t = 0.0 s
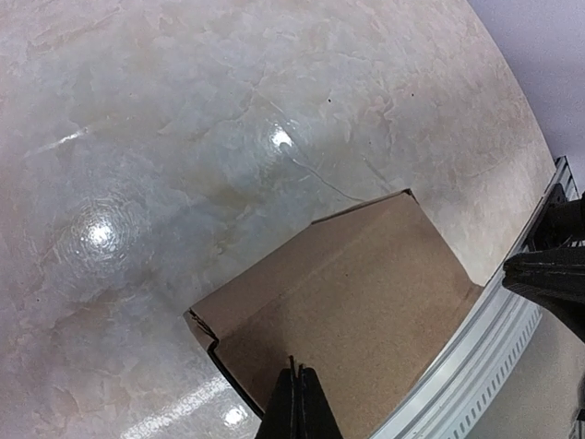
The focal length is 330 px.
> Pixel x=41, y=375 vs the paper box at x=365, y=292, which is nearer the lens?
paper box at x=365, y=292
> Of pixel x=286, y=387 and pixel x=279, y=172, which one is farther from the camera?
pixel x=279, y=172
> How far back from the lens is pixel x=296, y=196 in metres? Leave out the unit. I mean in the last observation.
0.233
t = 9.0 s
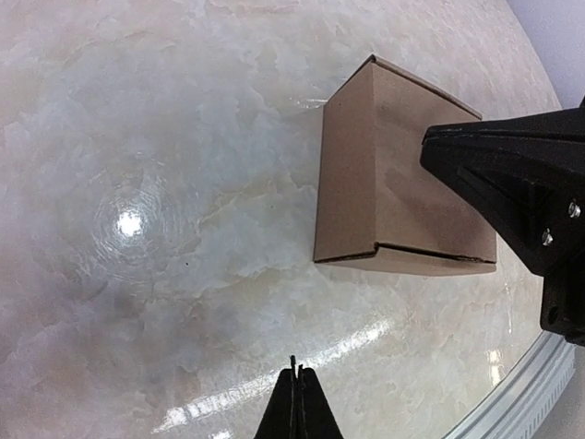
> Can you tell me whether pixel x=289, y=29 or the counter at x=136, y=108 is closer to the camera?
counter at x=136, y=108
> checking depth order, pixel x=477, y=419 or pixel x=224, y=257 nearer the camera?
pixel x=224, y=257
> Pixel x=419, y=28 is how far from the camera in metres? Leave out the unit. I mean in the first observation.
0.344
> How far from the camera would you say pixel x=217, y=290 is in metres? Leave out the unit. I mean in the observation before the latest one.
0.199
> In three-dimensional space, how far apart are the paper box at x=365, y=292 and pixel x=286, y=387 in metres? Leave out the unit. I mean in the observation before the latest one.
0.050
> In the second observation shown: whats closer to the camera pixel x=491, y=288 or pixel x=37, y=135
pixel x=37, y=135
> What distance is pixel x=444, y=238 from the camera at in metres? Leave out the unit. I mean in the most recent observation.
0.157
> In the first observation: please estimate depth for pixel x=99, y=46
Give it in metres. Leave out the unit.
0.189
